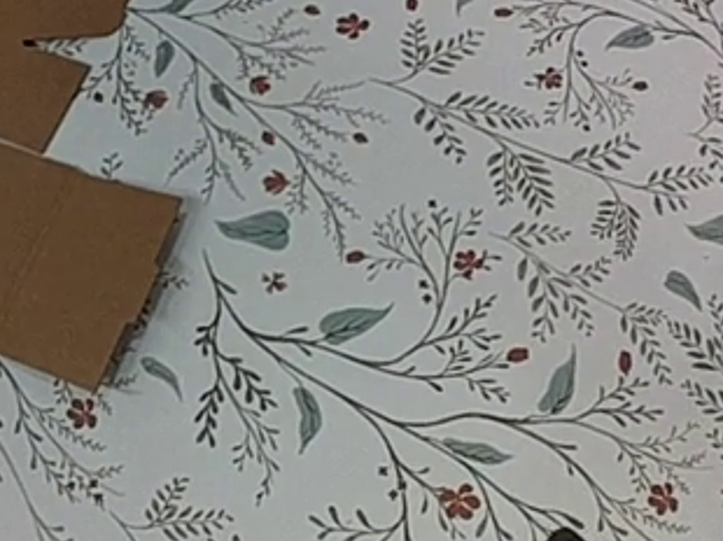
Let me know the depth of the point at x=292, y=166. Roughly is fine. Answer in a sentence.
The point at x=292, y=166 appears at a camera distance of 37 centimeters.

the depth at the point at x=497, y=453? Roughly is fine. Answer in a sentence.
The estimated depth of the point at x=497, y=453 from the camera is 33 centimeters.

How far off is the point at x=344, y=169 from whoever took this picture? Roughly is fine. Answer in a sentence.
The distance from the camera to the point at x=344, y=169 comes out to 37 centimeters.

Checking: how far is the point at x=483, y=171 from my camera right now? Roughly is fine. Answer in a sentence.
The point at x=483, y=171 is at a depth of 38 centimeters.

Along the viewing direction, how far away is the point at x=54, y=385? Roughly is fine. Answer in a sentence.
The distance from the camera to the point at x=54, y=385 is 33 centimeters.

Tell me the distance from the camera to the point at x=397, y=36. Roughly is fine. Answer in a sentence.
Relative to the camera, the point at x=397, y=36 sits at a depth of 40 centimeters.

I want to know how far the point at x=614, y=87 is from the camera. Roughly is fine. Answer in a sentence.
In this image, the depth of the point at x=614, y=87 is roughly 40 centimeters.

